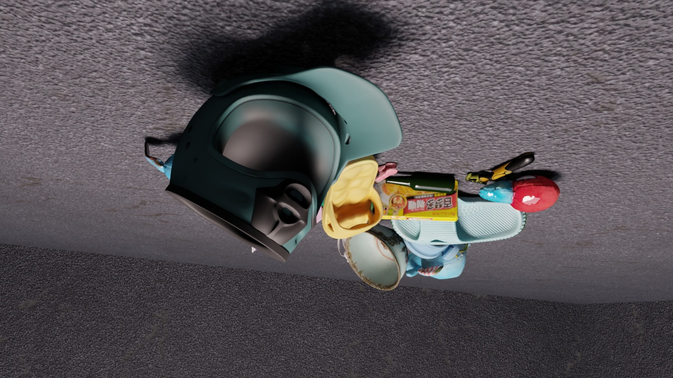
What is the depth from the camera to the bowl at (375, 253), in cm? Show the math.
Edge pixels: (379, 224), (379, 289)
Physical size across the view ≈ 15.4 cm
Apparent size = 289 − 224 = 65 px
Focal length ≈ 480 px
Depth = focal length × physical size / apparent size = 480 × 15.4 / 65 = 113.7 cm
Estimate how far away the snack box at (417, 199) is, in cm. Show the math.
Edge pixels: (381, 200), (457, 202)
Physical size across the view ≈ 14.4 cm
Apparent size = √((457 − 381)² + (202 − 200)²) = 76 px
Depth = focal length × physical size / apparent size = 480 × 14.4 / 76 = 90.9 cm
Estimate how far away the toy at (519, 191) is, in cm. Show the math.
Edge pixels: (479, 193), (559, 193)
Physical size across the view ≈ 14.1 cm
Apparent size = 559 − 479 = 80 px
Depth = focal length × physical size / apparent size = 480 × 14.1 / 80 = 84.6 cm
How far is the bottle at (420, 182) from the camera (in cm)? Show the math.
Edge pixels: (384, 179), (455, 184)
Physical size across the view ≈ 12.9 cm
Apparent size = √((455 − 384)² + (184 − 179)²) = 71 px
Depth = focal length × physical size / apparent size = 480 × 12.9 / 71 = 87.2 cm
